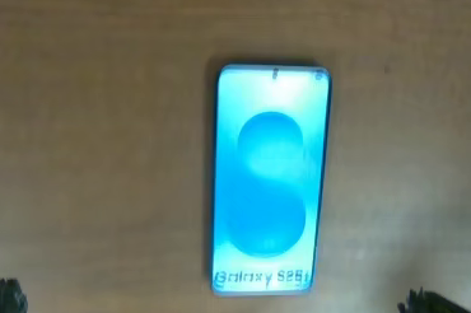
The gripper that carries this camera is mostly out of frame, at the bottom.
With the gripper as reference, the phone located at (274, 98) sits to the right.
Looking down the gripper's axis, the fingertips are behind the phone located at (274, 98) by 18.7 cm.
